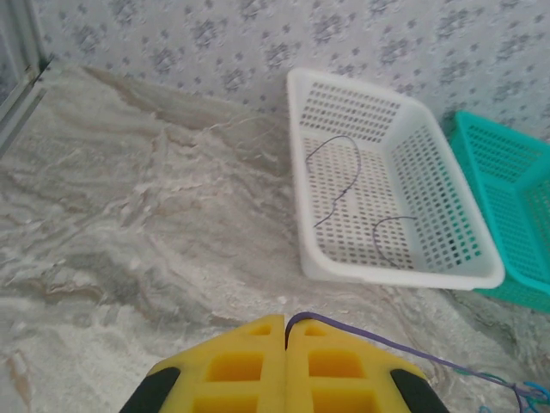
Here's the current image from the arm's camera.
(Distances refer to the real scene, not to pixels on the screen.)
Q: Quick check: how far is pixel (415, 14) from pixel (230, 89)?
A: About 12.2 in.
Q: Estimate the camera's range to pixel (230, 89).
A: Maybe 23.1 in.
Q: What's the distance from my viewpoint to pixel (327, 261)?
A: Roughly 13.2 in.
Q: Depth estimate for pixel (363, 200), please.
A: 21.4 in or so.
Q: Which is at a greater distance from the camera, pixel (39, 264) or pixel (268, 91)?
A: Pixel (268, 91), by depth.
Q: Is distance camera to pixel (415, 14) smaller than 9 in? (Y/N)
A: N.
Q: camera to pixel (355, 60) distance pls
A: Maybe 21.4 in.
